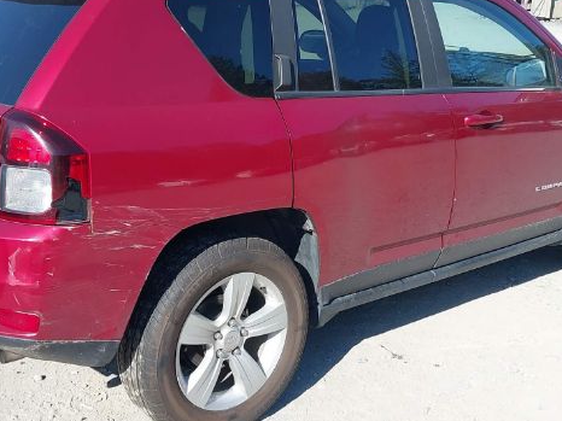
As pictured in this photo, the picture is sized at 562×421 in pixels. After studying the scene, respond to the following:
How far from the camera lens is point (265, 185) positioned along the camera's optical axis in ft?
10.2

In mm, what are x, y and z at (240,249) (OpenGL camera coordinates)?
(-160, -151, -3130)

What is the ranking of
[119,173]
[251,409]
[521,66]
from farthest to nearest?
[521,66]
[251,409]
[119,173]

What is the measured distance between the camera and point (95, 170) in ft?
8.82

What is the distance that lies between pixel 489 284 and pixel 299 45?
241 centimetres

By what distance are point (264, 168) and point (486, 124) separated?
144 centimetres

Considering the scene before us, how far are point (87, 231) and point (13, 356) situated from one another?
2.27 ft

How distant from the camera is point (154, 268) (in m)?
3.04

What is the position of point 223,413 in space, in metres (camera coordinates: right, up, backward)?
(-0.24, -0.83, -3.29)

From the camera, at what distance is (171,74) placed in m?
2.92

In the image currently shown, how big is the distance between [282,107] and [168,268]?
801 millimetres

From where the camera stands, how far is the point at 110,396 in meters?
3.59

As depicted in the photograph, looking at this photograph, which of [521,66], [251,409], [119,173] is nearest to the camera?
[119,173]

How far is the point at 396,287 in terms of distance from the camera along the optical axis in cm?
389

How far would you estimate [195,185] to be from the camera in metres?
2.93

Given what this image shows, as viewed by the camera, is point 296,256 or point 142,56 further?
point 296,256

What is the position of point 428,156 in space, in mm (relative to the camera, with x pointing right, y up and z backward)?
(703, 259, -3746)

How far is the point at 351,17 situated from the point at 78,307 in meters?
1.81

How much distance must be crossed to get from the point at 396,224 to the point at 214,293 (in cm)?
100

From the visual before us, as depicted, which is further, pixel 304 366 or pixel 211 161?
pixel 304 366

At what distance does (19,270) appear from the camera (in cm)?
269

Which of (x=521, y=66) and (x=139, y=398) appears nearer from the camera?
(x=139, y=398)

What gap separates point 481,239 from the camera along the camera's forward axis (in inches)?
167
